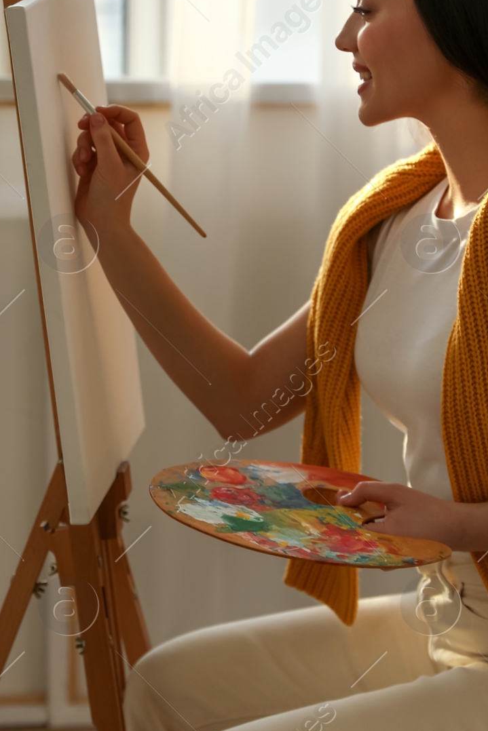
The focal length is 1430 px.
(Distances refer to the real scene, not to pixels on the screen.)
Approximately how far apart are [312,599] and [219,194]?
2.43 ft

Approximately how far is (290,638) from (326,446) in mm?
236

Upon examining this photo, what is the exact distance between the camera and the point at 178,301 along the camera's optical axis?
4.92ft

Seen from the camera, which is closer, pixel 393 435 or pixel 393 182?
pixel 393 182

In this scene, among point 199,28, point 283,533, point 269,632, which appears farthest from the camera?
point 199,28

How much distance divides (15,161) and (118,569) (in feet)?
3.48

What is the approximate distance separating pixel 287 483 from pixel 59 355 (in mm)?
272

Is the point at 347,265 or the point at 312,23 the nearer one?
the point at 347,265

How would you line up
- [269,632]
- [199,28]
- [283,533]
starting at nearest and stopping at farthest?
[283,533] → [269,632] → [199,28]

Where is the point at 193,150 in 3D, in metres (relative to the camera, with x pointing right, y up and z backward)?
(-0.08, 0.36, -2.39)

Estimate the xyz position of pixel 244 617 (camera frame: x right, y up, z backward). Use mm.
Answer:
(0, -452, -2548)

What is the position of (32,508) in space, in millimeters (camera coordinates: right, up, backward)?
(-356, -242, -2410)

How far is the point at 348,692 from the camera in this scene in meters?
1.38

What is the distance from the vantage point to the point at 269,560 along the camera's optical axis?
2.50 metres

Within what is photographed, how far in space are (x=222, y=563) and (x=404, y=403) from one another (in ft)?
3.70

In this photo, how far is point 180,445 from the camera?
241 centimetres

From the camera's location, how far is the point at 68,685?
2.46 meters

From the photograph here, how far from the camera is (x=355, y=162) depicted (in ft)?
8.13

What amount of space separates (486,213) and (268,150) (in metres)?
1.20

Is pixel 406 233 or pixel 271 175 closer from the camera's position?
pixel 406 233

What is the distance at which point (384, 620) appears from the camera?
1.42 m

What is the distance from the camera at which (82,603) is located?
4.08 ft

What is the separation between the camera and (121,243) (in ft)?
4.55
